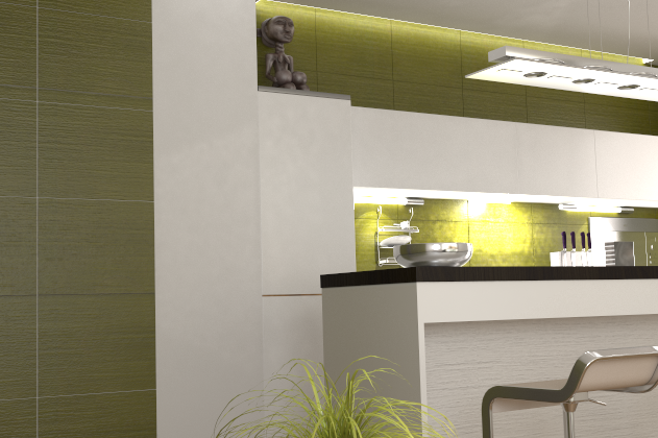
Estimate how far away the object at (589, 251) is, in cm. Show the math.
Edges: (588, 232), (590, 266)
True size ~ 22.1 cm
Size in pixels = sqrt((590 - 588)**2 + (266 - 232)**2) = 34 px
Focal length ~ 920 px
Distance from the camera = focal length * true size / size in pixels = 920 * 22.1 / 34 = 598.0 cm
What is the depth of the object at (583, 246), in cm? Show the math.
Edges: (582, 231), (584, 266)
True size ~ 22.3 cm
Size in pixels = sqrt((584 - 582)**2 + (266 - 231)**2) = 35 px
Distance from the camera = focal length * true size / size in pixels = 920 * 22.3 / 35 = 586.2 cm
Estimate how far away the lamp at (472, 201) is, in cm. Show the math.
Edges: (468, 202), (510, 202)
True size ~ 26.0 cm
Size in pixels = 510 - 468 = 42 px
Distance from the camera = focal length * true size / size in pixels = 920 * 26.0 / 42 = 569.5 cm
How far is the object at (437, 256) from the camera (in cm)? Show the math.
Edges: (393, 254), (472, 253)
True size ~ 31.2 cm
Size in pixels = sqrt((472 - 393)**2 + (254 - 253)**2) = 79 px
Distance from the camera = focal length * true size / size in pixels = 920 * 31.2 / 79 = 363.3 cm
